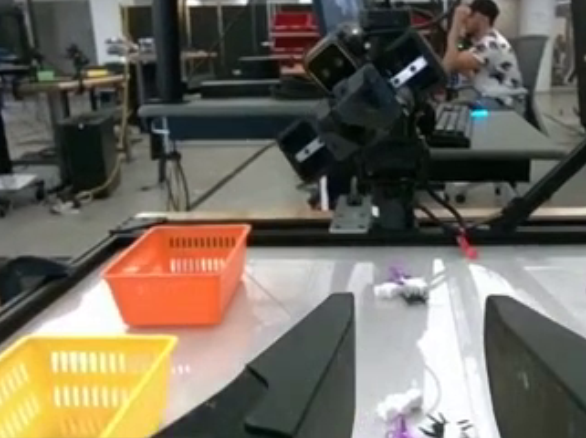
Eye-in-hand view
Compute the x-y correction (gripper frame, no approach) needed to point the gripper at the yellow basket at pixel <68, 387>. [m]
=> 0.224 m left and 0.201 m down
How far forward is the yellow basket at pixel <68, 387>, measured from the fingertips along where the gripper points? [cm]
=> ~25.4 cm
